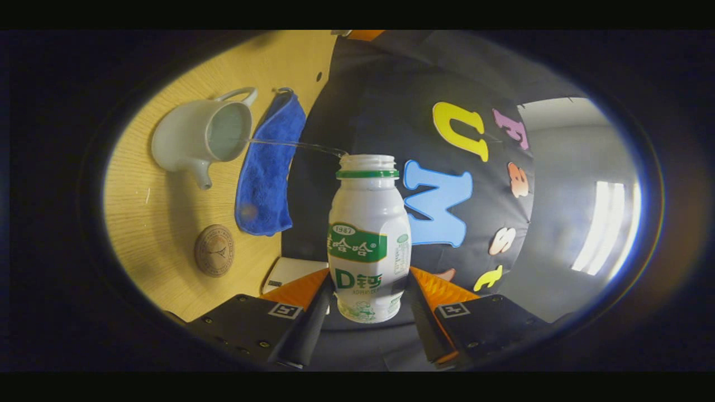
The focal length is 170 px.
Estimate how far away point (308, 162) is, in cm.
47.0
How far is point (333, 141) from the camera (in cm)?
47.6
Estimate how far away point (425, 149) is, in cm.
51.6
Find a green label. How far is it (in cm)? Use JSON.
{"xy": [358, 246], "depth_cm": 10.0}
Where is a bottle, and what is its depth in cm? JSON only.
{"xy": [368, 224], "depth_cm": 9.7}
